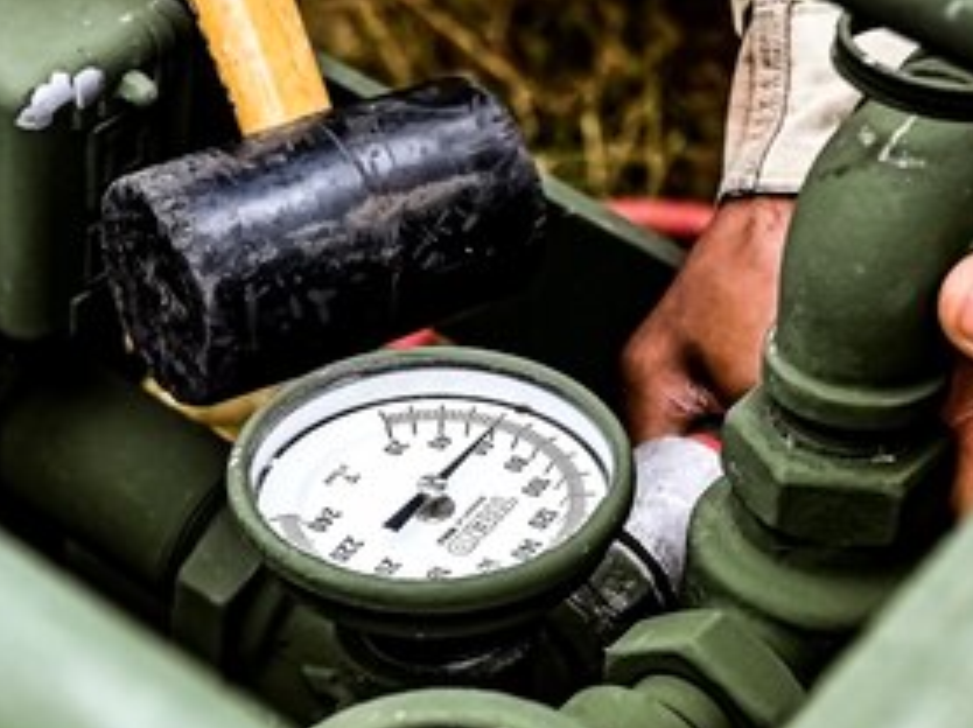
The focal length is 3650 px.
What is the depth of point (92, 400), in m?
1.127
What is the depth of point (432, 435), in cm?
99.9
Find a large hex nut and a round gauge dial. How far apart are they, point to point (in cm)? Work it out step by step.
Large hex nut: at (834, 484), depth ≈ 91.2 cm
Round gauge dial: at (432, 484), depth ≈ 97.9 cm
Offset in the image plane ≈ 10.2 cm
Depth offset = 97.9 - 91.2 = 6.7 cm
Distance = sqrt(offset in the image plane^2 + depth offset^2) = sqrt(10.2^2 + 6.7^2) = 12.2 cm
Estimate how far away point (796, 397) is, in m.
0.912
